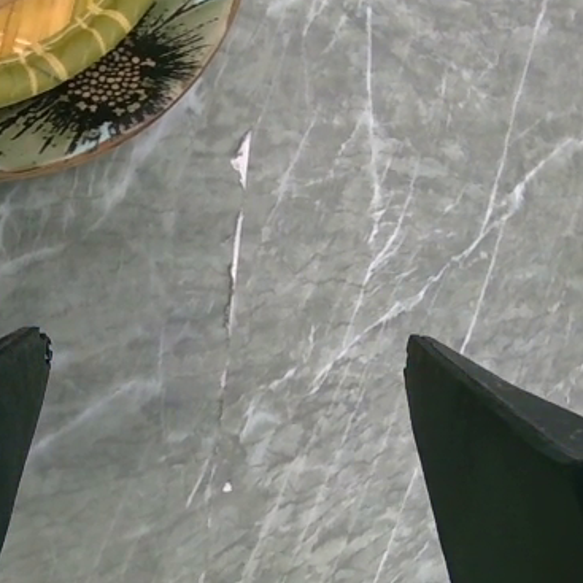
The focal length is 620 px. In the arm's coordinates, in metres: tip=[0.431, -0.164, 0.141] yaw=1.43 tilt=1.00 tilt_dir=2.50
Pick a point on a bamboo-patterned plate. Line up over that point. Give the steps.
Bamboo-patterned plate: at (24, 46)
Going straight down, the gripper lands at: (51, 302)
Error right in the picture ≈ -0.032 m
Error up in the picture ≈ 0.077 m
Picture right, in the arm's axes = (cos(yaw), sin(yaw)) = (cos(1.43), sin(1.43)) = (0.140, 0.990)
Picture up, in the arm's axes = (-sin(yaw), cos(yaw)) = (-0.990, 0.140)
Move = error right * picture right + error up * picture up = -0.032 * (0.140, 0.990) + 0.077 * (-0.990, 0.140) = (-0.081, -0.021) m
Target = tip + move = (0.431, -0.164) + (-0.081, -0.021) = (0.350, -0.185) m
Length of the move = sqrt((-0.081)^2 + (-0.021)^2) = 0.084 m
Lined up already (within 0.02 m)? 0.084 >= 0.02, so no
